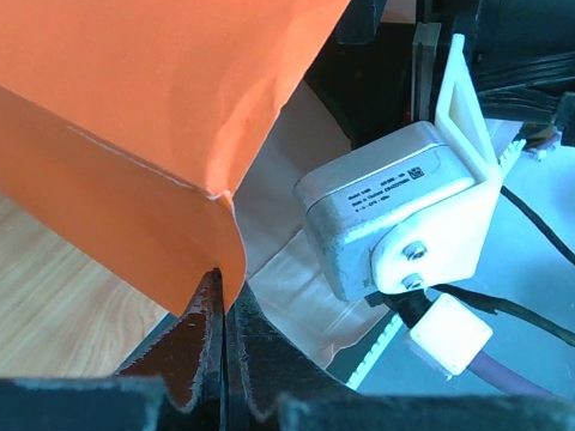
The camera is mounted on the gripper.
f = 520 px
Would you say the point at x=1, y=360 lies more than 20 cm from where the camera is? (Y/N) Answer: Y
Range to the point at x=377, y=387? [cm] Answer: 44.6
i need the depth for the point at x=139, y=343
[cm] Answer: 34.1
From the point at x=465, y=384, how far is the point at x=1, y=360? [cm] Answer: 39.9
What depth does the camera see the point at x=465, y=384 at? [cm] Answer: 49.8
